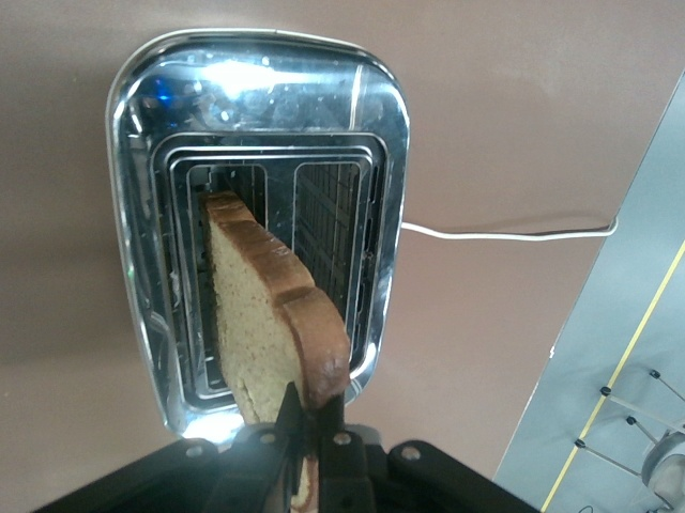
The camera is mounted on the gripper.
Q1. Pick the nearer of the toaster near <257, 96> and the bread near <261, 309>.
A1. bread

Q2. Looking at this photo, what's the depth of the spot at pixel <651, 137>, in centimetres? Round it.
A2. 59

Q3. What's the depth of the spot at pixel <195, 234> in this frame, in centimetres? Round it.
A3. 21

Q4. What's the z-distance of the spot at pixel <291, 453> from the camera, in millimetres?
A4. 122

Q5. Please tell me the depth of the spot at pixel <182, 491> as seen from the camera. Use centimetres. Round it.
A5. 10

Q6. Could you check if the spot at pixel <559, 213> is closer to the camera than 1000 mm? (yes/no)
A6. Yes.

